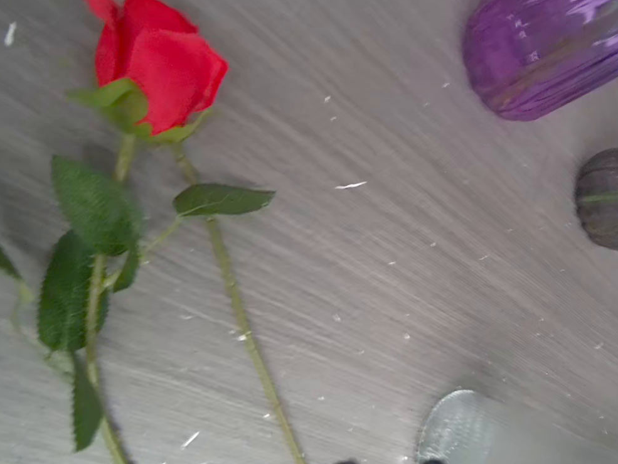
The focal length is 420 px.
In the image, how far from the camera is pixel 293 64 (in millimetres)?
283

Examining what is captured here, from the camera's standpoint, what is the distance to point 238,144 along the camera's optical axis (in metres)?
0.27

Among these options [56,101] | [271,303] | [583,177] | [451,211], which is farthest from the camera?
[583,177]

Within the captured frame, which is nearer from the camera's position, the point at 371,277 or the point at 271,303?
the point at 271,303

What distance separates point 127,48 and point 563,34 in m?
0.28

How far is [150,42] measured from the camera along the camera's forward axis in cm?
20.2

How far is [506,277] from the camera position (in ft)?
1.17

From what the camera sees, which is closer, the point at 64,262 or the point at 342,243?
the point at 64,262

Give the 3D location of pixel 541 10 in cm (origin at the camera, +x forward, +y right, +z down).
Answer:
(28.3, 16.8, -14.9)

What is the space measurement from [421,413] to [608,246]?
280 millimetres

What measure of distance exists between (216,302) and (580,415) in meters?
0.39

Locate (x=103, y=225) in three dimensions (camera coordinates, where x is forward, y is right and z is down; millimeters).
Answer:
(218, -93, -2)

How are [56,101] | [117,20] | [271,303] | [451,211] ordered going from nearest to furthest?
1. [117,20]
2. [56,101]
3. [271,303]
4. [451,211]

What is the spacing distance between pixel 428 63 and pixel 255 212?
0.606ft

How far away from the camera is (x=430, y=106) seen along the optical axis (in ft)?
1.08

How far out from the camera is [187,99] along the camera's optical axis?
0.715 feet

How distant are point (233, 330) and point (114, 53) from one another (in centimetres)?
14.3

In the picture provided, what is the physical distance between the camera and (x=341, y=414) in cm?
28.1

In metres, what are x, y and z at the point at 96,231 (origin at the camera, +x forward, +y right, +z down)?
(0.217, -0.095, 0.000)

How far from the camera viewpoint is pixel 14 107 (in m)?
0.22

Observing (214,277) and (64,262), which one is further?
(214,277)

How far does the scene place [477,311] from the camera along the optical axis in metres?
0.34

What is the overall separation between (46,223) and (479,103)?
1.044 ft
